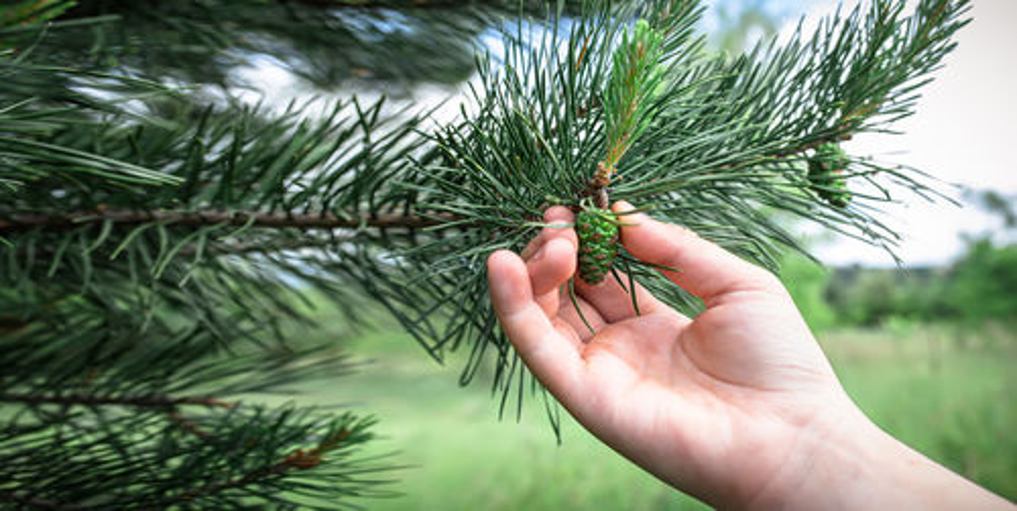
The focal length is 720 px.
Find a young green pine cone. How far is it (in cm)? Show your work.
Location: (596, 243)
Edge pixels: (594, 281), (599, 208)
Size in pixels = sqrt((599 - 594)**2 + (281 - 208)**2) = 73 px
Physical size ~ 2.8 cm
Depth = focal length * physical size / size in pixels = 720 * 2.8 / 73 = 27.6 cm
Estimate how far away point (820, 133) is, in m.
0.343
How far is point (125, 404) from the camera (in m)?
0.404
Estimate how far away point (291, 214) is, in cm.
35.4
